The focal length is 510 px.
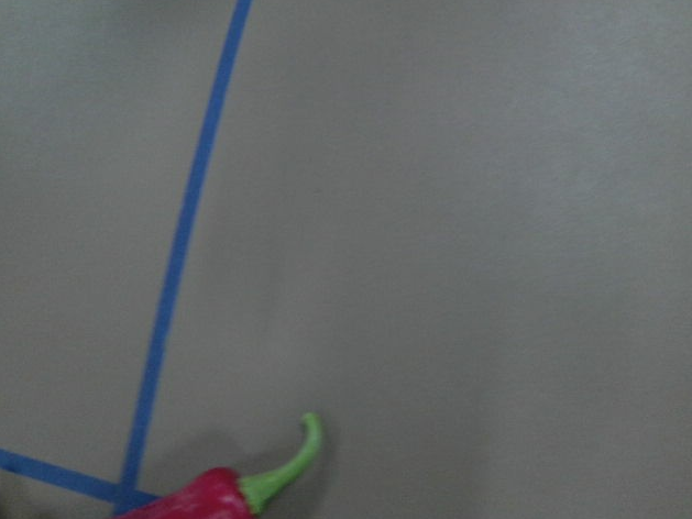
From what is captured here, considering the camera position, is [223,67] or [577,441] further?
[223,67]

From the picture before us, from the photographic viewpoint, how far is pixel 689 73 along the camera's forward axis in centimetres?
27.1

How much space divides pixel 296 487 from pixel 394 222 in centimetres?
14.5

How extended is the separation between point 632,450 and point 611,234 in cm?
10.4

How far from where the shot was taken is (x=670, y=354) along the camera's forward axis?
24.3 cm

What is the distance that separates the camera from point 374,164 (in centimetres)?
28.5

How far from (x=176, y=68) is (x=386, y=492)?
0.273m

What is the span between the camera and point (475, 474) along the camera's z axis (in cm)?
24.4

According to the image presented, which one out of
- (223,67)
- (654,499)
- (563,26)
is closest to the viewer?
(654,499)

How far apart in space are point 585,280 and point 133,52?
11.86 inches

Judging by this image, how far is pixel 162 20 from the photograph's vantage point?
325mm

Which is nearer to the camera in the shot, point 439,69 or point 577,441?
point 577,441

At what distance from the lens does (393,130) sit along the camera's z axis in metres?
0.288

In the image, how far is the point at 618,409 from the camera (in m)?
0.242

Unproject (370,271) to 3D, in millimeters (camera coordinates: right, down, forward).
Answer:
(13, 6, 271)

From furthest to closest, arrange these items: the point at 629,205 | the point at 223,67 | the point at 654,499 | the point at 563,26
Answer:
the point at 223,67 → the point at 563,26 → the point at 629,205 → the point at 654,499

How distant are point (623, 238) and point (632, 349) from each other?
5.6 centimetres

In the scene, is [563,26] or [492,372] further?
[563,26]

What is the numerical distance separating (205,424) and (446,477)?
125 mm

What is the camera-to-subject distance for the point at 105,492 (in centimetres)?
26.7

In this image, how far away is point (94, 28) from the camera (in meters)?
0.332

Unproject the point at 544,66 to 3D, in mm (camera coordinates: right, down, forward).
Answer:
(111, -108, 283)

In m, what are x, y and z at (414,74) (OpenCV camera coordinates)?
(0.039, -0.107, 0.293)
